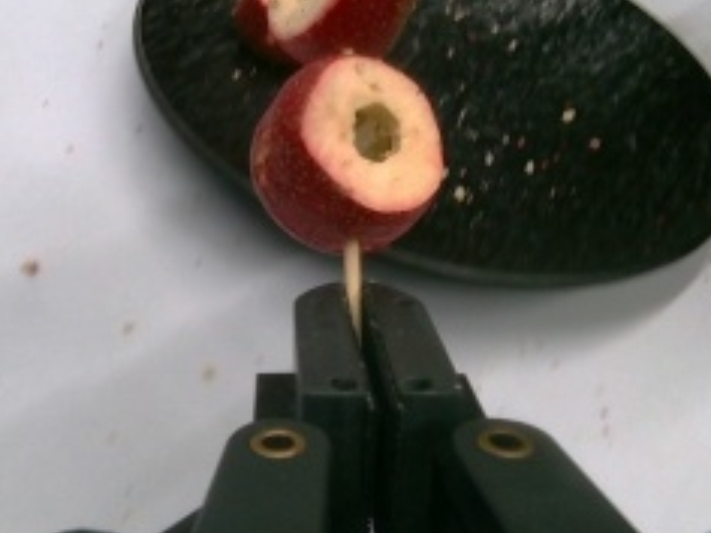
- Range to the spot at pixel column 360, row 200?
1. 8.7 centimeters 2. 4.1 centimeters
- 1
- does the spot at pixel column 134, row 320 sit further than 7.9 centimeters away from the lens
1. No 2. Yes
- 2
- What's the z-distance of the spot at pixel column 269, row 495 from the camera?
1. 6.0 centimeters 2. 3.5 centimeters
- 1
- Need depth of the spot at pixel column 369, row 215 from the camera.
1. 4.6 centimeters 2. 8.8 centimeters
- 2
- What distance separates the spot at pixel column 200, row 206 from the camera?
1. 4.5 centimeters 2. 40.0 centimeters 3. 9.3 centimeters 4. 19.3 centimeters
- 4
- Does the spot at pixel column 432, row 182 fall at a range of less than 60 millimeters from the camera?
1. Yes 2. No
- 2
